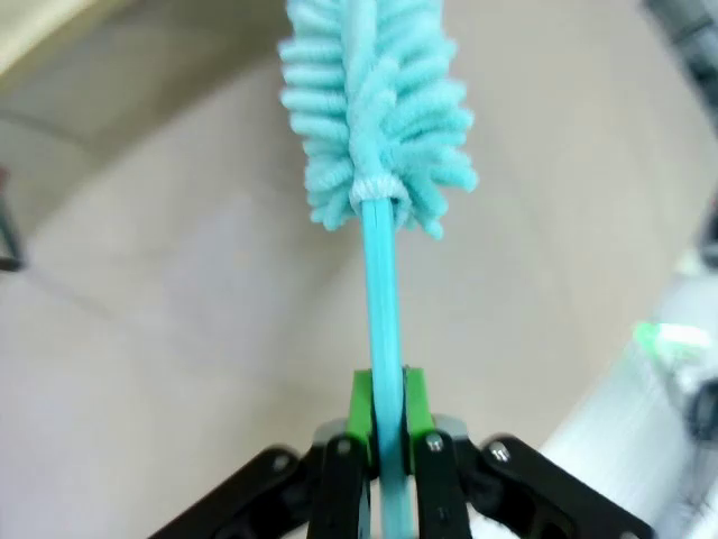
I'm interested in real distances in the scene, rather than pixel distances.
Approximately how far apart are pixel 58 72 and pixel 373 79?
1.049ft

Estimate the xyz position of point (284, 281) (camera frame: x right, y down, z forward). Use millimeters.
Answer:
(-54, 3, 279)

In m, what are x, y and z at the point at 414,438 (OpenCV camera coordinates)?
(0.014, 0.044, 0.104)

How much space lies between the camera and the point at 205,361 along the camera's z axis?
10.29 inches

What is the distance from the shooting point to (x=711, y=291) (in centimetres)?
43.9

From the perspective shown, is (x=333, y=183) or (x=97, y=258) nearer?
(x=333, y=183)

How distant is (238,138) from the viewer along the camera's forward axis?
28.0 cm

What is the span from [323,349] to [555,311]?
204 mm

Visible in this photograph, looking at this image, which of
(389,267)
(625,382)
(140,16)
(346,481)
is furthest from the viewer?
(625,382)

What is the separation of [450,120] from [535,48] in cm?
33.9

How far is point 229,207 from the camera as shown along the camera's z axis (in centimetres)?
27.4

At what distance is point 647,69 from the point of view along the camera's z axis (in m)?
0.411

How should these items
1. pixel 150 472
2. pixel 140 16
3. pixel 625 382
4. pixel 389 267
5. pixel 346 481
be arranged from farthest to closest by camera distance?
pixel 625 382 → pixel 140 16 → pixel 150 472 → pixel 389 267 → pixel 346 481

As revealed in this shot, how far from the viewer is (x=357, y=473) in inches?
3.55

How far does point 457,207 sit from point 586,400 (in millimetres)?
218

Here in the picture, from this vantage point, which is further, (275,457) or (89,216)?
(89,216)

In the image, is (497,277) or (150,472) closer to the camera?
(150,472)

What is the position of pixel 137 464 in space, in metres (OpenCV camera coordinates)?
(-0.162, 0.135, 0.241)

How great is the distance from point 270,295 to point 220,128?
130 millimetres

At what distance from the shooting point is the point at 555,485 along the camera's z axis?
3.17 inches

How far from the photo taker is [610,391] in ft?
1.654

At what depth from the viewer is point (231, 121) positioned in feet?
0.918

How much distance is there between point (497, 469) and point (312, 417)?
205 mm
